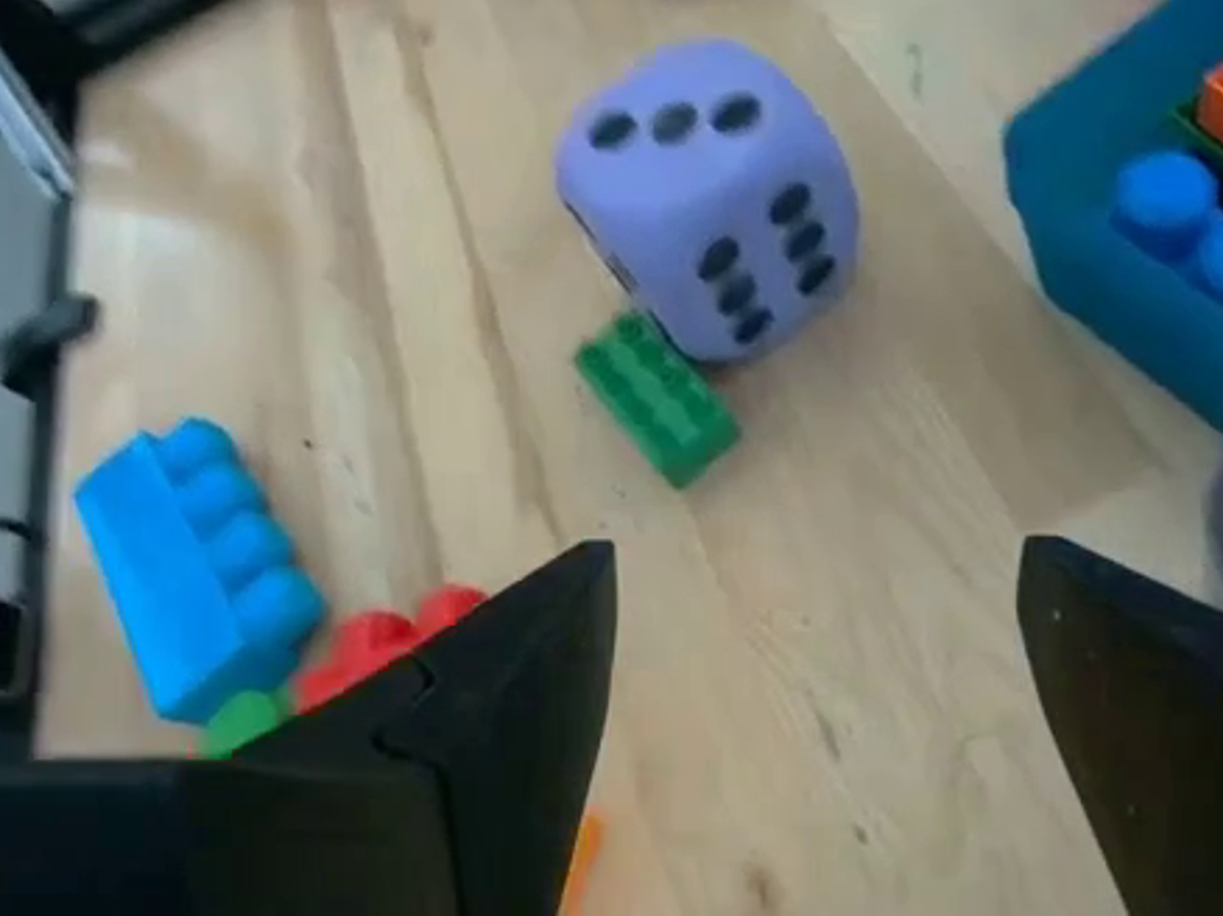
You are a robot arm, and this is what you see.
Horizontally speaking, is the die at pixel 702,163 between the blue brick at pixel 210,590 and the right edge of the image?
yes

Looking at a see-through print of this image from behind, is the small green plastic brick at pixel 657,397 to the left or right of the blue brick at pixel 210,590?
left

